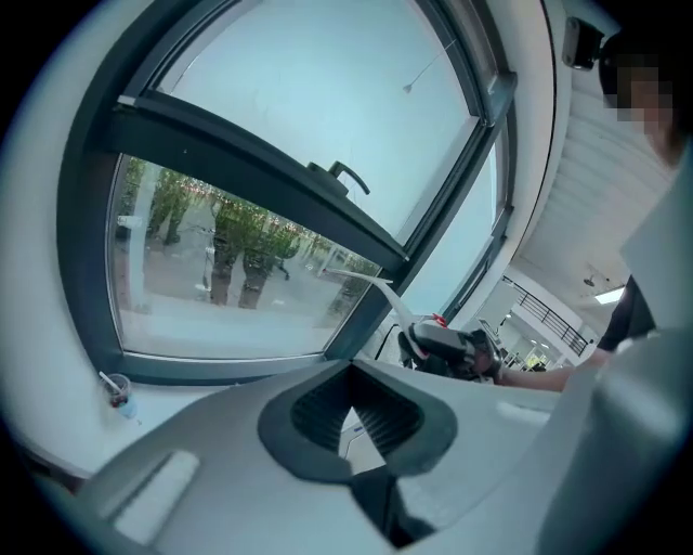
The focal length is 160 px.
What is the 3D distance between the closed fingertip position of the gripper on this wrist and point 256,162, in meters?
0.326

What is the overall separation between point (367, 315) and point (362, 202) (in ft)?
1.582

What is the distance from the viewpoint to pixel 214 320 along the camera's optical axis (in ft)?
1.423

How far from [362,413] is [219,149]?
38.7cm

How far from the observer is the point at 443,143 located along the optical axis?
0.504 metres

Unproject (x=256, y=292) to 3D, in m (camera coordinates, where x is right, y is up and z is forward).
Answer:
(-0.295, -0.050, 0.478)

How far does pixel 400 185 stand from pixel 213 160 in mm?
532

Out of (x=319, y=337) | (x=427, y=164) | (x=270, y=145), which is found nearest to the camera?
(x=270, y=145)

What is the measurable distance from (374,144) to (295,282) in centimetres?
49.3

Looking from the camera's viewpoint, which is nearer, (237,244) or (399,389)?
(399,389)

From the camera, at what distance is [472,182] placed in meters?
0.568

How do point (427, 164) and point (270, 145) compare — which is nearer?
point (270, 145)

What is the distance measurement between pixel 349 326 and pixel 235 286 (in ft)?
1.734

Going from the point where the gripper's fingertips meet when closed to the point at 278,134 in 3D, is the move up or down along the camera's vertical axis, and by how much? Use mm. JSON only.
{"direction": "up", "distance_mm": 343}

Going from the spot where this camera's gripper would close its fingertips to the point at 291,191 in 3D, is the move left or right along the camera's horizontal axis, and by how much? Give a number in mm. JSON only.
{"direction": "left", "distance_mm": 123}

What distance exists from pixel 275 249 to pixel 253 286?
5.44 inches

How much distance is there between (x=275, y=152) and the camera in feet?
0.792

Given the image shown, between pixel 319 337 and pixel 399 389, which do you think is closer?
pixel 399 389

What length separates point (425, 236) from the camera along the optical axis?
616 mm

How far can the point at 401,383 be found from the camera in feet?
0.237

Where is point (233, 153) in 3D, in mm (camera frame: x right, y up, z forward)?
(-193, 207, 201)

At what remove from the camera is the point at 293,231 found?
449 mm

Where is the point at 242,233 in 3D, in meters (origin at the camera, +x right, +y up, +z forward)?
(-0.275, 0.111, 0.371)

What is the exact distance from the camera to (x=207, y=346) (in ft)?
1.474

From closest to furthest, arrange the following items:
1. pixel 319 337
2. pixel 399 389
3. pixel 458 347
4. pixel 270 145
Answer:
pixel 399 389 < pixel 458 347 < pixel 270 145 < pixel 319 337

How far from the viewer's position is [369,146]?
379mm

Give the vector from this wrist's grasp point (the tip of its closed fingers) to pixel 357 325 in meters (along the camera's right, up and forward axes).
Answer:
(0.035, -0.178, 0.634)
